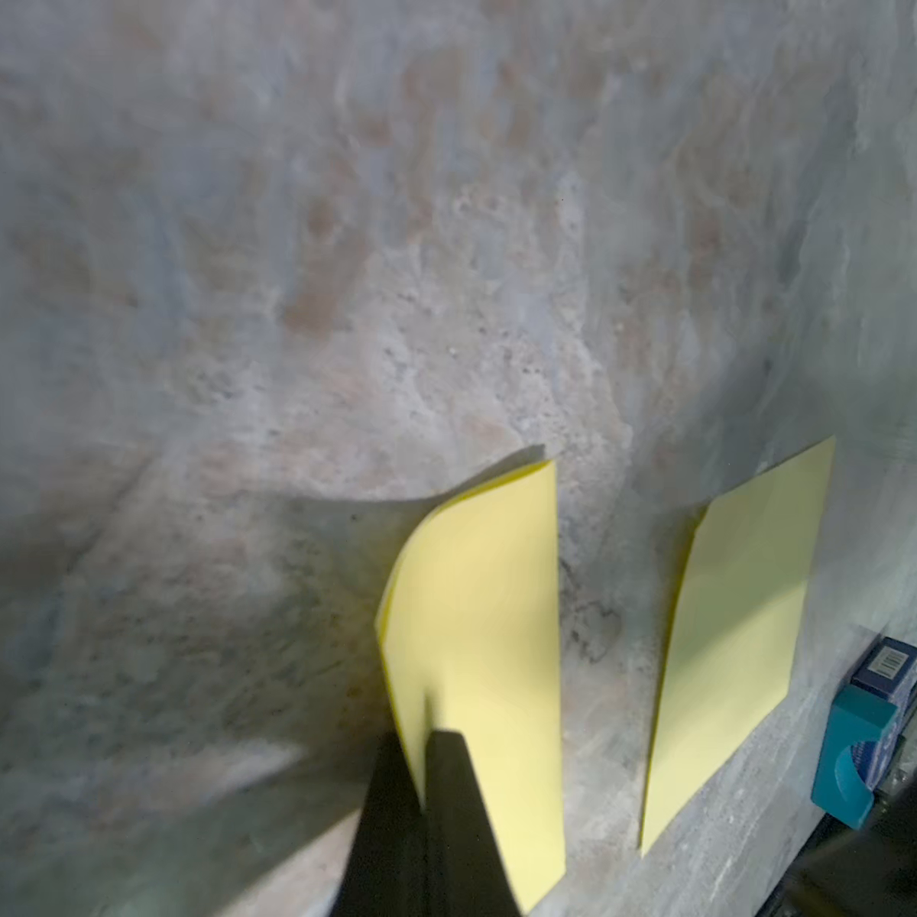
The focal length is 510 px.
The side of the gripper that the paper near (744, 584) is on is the right.
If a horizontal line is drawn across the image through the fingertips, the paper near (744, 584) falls above it.
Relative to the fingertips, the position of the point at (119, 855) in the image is lower.
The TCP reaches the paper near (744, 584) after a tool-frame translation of 11.4 cm to the right, 2.8 cm down and 8.2 cm forward.
